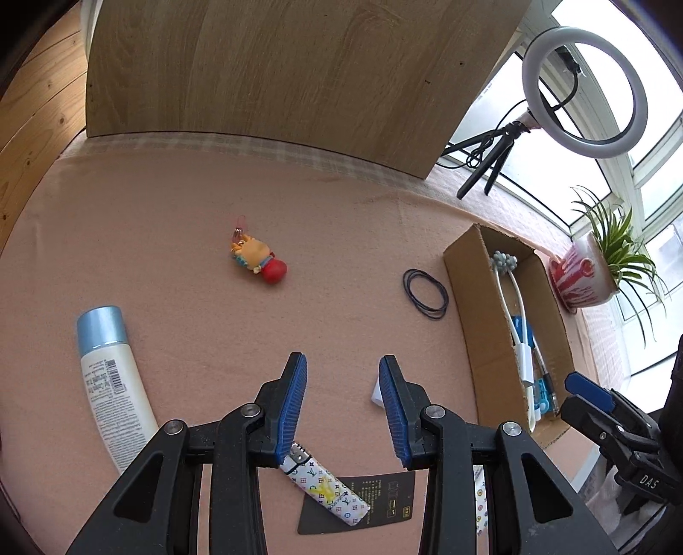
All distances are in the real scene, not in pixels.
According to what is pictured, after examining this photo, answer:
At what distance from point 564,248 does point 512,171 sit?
0.368 meters

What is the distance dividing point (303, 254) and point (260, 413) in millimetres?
179

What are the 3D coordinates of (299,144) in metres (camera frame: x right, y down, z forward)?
(-0.060, -0.202, 0.317)

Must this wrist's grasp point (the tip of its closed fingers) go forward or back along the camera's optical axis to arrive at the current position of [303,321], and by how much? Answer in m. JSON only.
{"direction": "forward", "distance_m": 0.077}

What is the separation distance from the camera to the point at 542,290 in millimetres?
312

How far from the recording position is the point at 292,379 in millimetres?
92

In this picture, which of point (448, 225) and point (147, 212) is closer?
point (147, 212)

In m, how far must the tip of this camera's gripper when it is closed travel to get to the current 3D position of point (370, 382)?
0.088

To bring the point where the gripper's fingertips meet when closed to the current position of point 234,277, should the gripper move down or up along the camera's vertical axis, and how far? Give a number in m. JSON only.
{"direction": "up", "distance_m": 0.046}

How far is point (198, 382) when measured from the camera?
0.155 metres

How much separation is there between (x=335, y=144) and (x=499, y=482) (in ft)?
1.252

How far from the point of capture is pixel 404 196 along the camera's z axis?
33.1 centimetres

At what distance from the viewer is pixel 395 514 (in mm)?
156

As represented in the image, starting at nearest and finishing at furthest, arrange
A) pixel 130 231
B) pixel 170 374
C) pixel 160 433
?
1. pixel 160 433
2. pixel 170 374
3. pixel 130 231

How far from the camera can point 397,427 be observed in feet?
0.248

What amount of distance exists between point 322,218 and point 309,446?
212mm

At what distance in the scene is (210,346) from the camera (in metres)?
0.170

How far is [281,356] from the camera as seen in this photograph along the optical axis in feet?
0.618

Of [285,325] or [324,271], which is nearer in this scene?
[285,325]

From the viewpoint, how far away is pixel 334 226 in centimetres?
26.6

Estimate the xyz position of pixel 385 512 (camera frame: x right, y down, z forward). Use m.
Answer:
(0.034, 0.179, 0.155)

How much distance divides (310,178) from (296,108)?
0.103m

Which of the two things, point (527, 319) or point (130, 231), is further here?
point (527, 319)

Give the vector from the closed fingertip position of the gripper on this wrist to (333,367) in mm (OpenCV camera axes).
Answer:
(-7, 25, 69)

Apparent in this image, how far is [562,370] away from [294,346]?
35.8 cm

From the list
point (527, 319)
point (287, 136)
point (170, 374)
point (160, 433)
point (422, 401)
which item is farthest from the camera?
point (527, 319)

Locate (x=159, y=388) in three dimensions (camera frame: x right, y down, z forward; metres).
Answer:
(-0.128, 0.068, 0.141)
